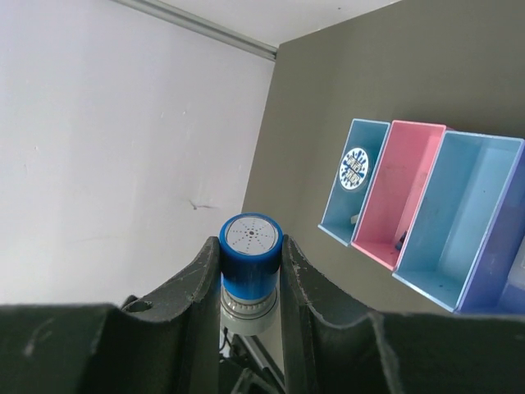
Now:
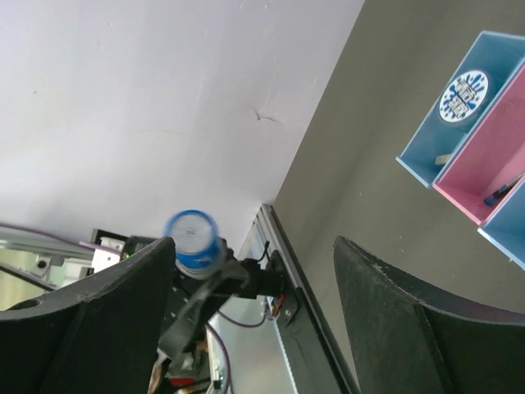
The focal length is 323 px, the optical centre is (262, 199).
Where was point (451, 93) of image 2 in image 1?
[345, 167]
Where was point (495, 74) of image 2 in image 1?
[371, 149]
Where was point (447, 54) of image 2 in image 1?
[338, 134]
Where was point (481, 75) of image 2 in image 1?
[361, 151]
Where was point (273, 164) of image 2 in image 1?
hidden
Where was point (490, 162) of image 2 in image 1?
[389, 215]
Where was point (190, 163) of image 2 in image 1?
[133, 264]
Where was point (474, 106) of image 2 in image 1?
[363, 174]
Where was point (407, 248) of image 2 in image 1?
hidden
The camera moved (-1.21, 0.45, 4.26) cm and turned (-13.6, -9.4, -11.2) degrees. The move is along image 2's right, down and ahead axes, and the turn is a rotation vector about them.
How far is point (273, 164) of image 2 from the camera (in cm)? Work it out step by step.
Match in image 1: hidden, so can't triangulate
Depth by eye ≈ 96.7 cm
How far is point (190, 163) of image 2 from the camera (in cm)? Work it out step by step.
Match in image 1: (133, 264)
Lens distortion: small
Without the rotation = (133, 264) rotated by (13.6, 9.4, 11.2) degrees = (190, 166)
Parallax in y = 166 - 163 = 3 px, too small to triangulate
Depth by eye ≈ 91.1 cm
